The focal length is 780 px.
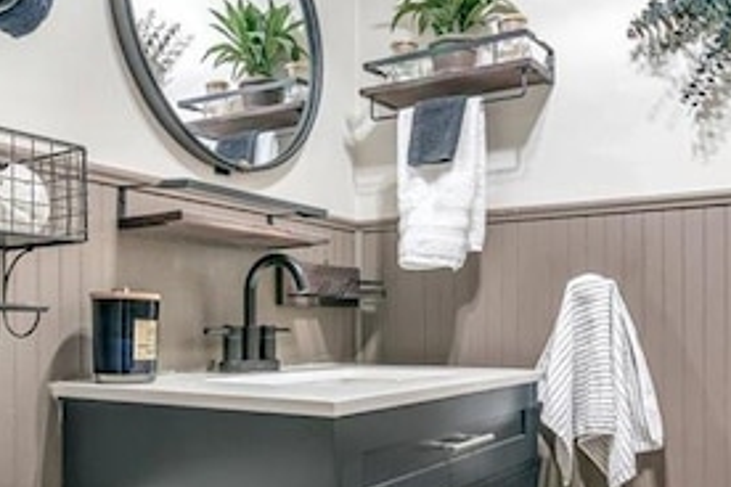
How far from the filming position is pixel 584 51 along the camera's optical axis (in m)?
2.00

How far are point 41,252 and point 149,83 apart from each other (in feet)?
1.44

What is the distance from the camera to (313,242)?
1.87 m

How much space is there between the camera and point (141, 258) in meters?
1.58

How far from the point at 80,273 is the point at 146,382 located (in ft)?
0.88

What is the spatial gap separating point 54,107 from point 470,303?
1119 mm

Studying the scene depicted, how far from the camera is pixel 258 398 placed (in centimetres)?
110

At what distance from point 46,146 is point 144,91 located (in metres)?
0.28

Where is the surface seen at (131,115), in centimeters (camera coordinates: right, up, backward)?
(-47, 25, -161)

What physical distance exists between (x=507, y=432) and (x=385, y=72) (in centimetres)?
102

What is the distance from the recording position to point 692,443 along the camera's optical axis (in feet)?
5.72

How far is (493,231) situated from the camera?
2.06 metres

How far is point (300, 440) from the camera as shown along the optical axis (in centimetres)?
105

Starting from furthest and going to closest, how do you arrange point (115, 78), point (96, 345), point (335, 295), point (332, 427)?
point (335, 295) → point (115, 78) → point (96, 345) → point (332, 427)

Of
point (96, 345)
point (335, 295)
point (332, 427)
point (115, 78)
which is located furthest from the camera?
point (335, 295)

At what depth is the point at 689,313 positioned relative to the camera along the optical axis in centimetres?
179

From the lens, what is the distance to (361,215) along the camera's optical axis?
7.53 feet

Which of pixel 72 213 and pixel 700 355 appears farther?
pixel 700 355

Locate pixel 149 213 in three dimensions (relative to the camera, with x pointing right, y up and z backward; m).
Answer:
(-0.43, 0.05, -1.57)

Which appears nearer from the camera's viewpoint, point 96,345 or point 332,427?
point 332,427

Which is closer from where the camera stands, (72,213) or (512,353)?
(72,213)

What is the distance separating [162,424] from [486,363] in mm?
1038

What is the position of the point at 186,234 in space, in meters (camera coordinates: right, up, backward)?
(-0.37, 0.01, -1.62)
